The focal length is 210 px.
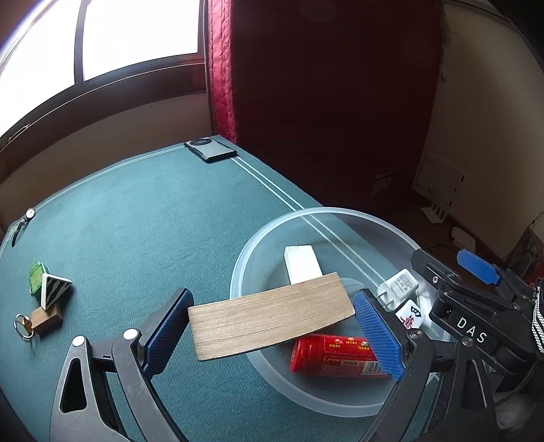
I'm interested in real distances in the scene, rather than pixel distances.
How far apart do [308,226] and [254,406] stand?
8.69 inches

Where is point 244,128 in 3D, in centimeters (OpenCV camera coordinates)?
(-7.1, -26.0, 48.8)

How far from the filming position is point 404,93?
0.799 m

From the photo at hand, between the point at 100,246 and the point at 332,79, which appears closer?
the point at 100,246

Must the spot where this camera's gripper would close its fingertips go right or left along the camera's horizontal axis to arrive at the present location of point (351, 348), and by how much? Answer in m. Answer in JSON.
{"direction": "right", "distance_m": 0.060}

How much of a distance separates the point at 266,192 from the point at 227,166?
0.125 meters

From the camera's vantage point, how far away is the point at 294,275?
0.649 feet

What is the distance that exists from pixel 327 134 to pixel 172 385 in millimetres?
755

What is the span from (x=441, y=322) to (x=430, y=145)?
197.0 centimetres

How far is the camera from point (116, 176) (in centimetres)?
36.4

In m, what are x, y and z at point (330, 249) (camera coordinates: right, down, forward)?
(0.072, 0.024, 0.249)

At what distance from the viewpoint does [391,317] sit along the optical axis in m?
0.080

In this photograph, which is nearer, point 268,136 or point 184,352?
point 184,352

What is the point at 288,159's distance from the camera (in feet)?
2.037

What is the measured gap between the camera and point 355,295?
0.362ft

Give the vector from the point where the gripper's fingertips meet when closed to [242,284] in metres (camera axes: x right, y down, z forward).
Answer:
(-0.024, 0.010, 0.037)

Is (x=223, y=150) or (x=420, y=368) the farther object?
(x=223, y=150)

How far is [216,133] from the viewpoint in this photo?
1.992 feet

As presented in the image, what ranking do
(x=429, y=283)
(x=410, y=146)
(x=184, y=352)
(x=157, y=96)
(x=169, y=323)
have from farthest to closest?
1. (x=410, y=146)
2. (x=157, y=96)
3. (x=184, y=352)
4. (x=429, y=283)
5. (x=169, y=323)

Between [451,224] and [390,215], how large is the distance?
0.747m

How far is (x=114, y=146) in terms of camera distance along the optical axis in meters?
0.502

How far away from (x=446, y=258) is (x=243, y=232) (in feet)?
5.146

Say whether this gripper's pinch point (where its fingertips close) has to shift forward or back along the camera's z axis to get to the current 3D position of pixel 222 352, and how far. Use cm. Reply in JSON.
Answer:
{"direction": "back", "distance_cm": 4.4}

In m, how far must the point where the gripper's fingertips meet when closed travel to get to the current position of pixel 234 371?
0.087

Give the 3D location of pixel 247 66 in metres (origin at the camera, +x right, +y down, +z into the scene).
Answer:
(-0.060, -0.392, 0.388)

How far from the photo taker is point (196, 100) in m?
0.585

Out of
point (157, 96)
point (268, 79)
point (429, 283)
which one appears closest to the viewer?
point (429, 283)
